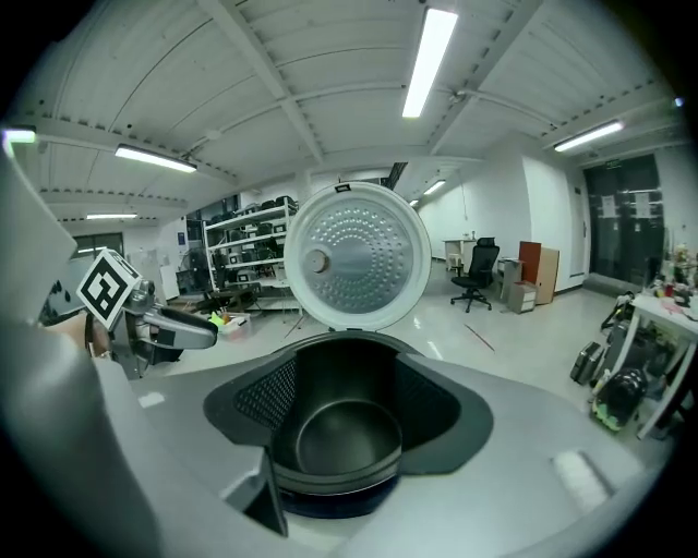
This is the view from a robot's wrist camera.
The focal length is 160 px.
* **the lid at (x=352, y=256) depth (from camera):** 0.3 m.
* **nearer of pixel (x=217, y=205) and pixel (x=408, y=330):** Pixel (x=408, y=330).
* **farther object (pixel (x=387, y=214) | pixel (x=284, y=303)):** Pixel (x=284, y=303).
